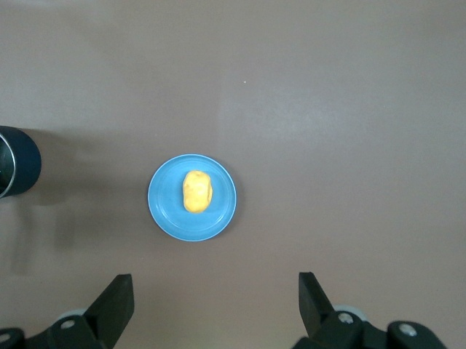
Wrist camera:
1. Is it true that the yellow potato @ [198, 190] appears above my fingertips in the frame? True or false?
True.
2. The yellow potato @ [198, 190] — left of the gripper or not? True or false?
True
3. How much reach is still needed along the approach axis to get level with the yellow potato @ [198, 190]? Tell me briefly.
43.7 centimeters in the pointing direction.
